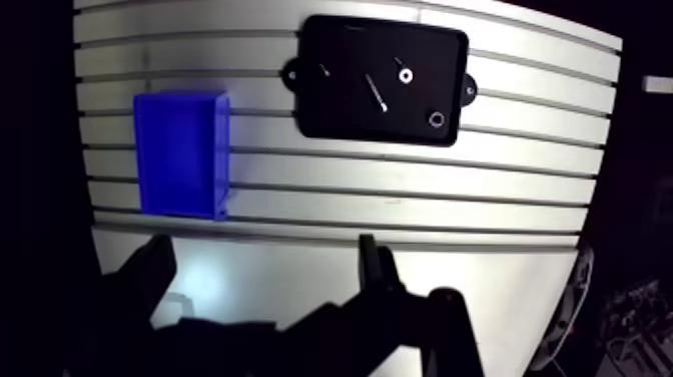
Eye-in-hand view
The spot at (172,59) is 0 cm above the table.
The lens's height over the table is 48 cm.
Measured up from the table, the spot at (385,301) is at 38 cm.
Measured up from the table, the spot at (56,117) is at 3 cm.
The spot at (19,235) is 14 cm above the table.
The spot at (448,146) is 2 cm above the table.
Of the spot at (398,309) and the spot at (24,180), the spot at (24,180) is lower.
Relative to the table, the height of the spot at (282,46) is 0 cm.
